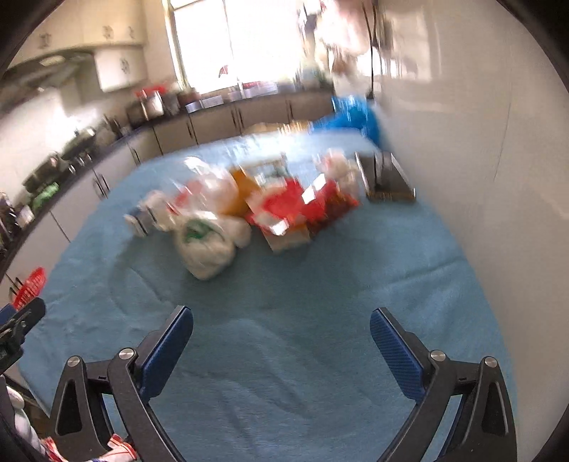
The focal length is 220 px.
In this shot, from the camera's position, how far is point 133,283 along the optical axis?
0.22m

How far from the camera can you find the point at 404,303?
169 millimetres

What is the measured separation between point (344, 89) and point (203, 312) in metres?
1.30

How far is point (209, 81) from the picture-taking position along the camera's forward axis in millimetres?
1600

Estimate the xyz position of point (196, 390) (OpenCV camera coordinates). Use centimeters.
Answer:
(-6.5, 11.4, 13.3)

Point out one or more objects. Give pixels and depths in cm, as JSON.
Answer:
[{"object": "phone", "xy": [387, 177], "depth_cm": 32.0}]

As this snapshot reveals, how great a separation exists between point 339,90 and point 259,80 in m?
0.95

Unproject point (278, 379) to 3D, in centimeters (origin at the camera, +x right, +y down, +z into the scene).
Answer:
(-0.1, 9.8, 13.9)

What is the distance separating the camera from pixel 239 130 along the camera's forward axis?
1.45 m

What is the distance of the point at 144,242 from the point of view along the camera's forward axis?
279mm

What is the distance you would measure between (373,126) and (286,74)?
147.0 cm

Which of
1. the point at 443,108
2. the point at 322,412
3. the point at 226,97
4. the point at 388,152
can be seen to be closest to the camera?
the point at 322,412

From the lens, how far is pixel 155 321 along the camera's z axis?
184 mm

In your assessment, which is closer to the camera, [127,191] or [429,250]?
[429,250]

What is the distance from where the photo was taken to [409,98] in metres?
0.41

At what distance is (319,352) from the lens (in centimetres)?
15.1

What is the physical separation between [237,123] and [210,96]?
0.65 meters

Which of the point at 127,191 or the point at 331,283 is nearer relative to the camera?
the point at 331,283
